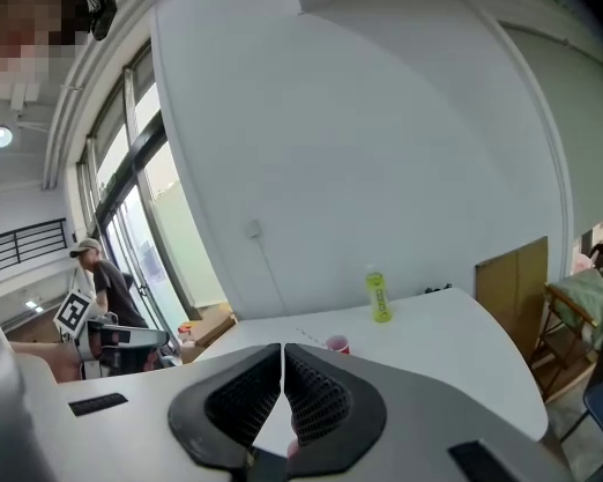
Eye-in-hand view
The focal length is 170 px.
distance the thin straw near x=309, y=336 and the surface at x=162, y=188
Approx. 1.868 metres

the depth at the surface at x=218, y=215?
Approx. 0.928 metres

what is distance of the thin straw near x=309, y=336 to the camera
Approx. 0.619 metres

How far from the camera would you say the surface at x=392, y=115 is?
Approx. 0.654 metres

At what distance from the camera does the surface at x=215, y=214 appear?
Approx. 0.932 metres

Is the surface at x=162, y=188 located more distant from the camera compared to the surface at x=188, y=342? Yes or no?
Yes

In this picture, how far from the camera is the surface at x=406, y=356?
Approx. 0.378 metres

